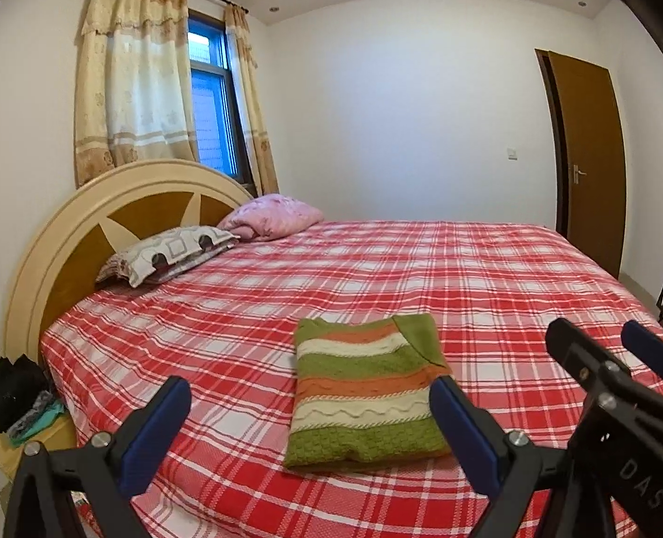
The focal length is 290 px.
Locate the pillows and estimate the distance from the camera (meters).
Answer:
(167, 255), 0.994 meters

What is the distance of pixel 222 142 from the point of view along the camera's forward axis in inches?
79.35

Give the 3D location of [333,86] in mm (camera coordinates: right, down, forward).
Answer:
(56, -1685, 2255)

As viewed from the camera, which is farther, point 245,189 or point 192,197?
point 245,189

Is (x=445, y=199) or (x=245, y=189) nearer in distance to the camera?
(x=245, y=189)

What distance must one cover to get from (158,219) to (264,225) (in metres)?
0.582

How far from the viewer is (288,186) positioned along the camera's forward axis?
251.9cm

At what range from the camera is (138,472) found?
0.181 feet

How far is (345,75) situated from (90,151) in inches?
85.33

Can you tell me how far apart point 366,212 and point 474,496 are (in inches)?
95.73

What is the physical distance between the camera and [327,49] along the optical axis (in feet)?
7.055

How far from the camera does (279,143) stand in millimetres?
2380

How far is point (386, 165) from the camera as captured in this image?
2.349 m

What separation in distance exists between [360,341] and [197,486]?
32.0 cm

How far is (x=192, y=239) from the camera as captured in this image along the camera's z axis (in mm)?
1142

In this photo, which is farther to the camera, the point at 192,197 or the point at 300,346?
the point at 192,197

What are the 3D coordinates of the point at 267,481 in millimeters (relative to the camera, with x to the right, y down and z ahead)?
(-64, 223, 237)

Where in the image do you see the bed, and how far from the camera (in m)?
(480, 276), 0.721 m

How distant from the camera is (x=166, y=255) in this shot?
38.89 inches
